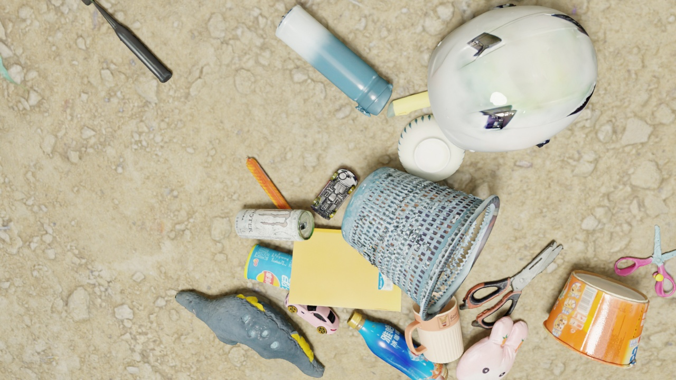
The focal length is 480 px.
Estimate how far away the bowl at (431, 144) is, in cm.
82.7
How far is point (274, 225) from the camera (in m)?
0.877
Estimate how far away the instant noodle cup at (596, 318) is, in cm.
82.2
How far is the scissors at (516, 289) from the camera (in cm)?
89.7
